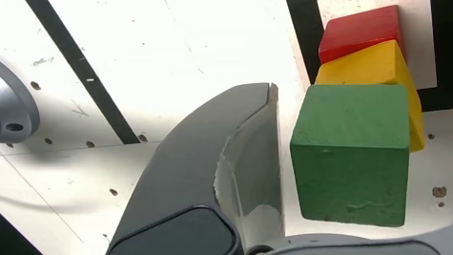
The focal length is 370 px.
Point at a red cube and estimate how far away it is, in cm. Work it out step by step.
Pixel: (349, 34)
Edge pixels: (323, 36), (401, 31)
Size in the image = √((401 − 323)² + (36 − 31)²) = 78 px
Real size ≈ 4.1 cm
Depth = focal length × real size ÷ size in the image = 370 × 4.1 ÷ 78 = 19.4 cm
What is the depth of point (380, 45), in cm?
18.1
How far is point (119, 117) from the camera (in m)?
0.32
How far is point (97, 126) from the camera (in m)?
0.34
